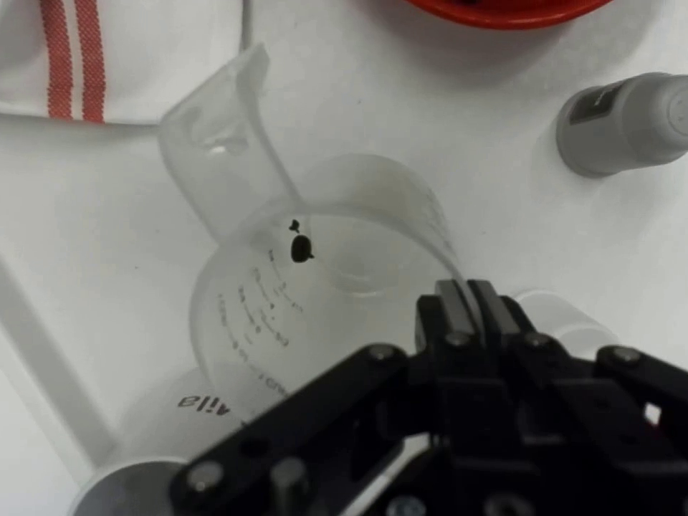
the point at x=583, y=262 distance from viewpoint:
11.0 inches
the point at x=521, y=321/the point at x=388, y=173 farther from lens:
the point at x=388, y=173
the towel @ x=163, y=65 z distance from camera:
10.3 inches
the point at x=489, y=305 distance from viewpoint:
5.8 inches
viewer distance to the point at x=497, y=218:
10.9 inches
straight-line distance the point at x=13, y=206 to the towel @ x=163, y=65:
4.4 inches
